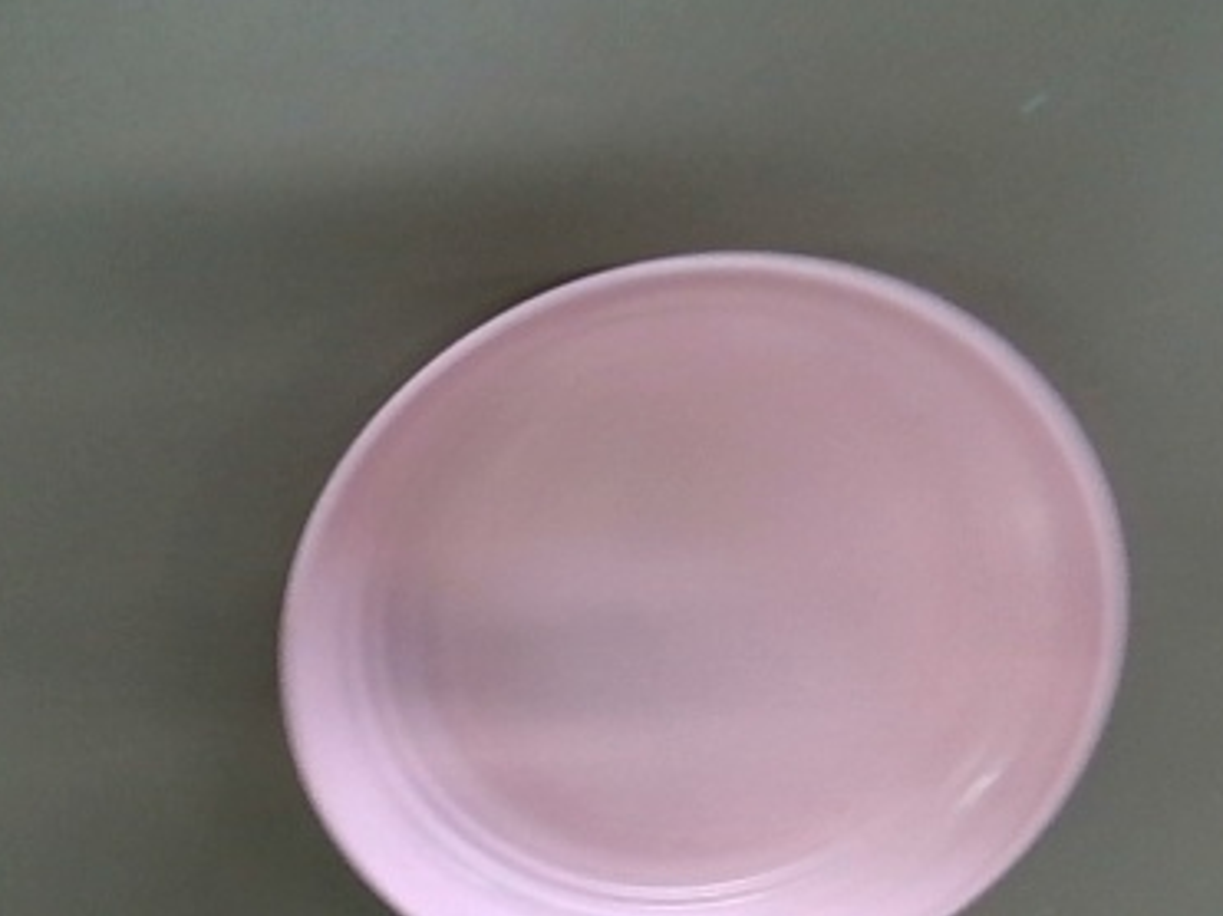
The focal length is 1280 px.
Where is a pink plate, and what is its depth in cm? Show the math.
Position in the image: (707, 624)
Edges: (281, 630), (1125, 630)
Size in pixels = 1125 - 281 = 844 px
Real size ≈ 19.8 cm
Distance from the camera = focal length * real size / size in pixels = 1280 * 19.8 / 844 = 30.0 cm
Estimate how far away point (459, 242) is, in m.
0.284
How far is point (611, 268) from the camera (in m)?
0.288
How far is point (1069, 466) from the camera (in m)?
0.289
